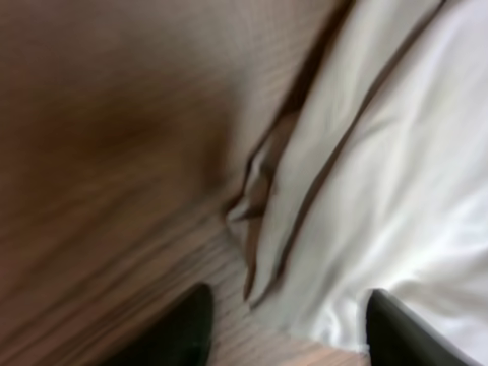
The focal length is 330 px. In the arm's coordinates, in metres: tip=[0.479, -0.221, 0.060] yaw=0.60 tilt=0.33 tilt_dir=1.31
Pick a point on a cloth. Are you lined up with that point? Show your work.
Cloth: pixel (440, 193)
Where the gripper would land: (256, 223)
Error right in the image ≈ 0.099 m
Error up in the image ≈ 0.010 m
Image right, in the arm's axes = (cos(yaw), sin(yaw)) = (cos(0.60), sin(0.60)) = (0.825, 0.565)
Image up, in the arm's axes = (-sin(yaw), cos(yaw)) = (-0.565, 0.825)
Move = error right * image right + error up * image up = 0.099 * (0.825, 0.565) + 0.010 * (-0.565, 0.825) = (0.076, 0.064) m
Target = tip + move = (0.479, -0.221) + (0.076, 0.064) = (0.555, -0.157) m
Distance to move = sqrt(0.076^2 + 0.064^2) = 0.099 m
Lined up (within 0.02 m)? 0.099 >= 0.02, so no
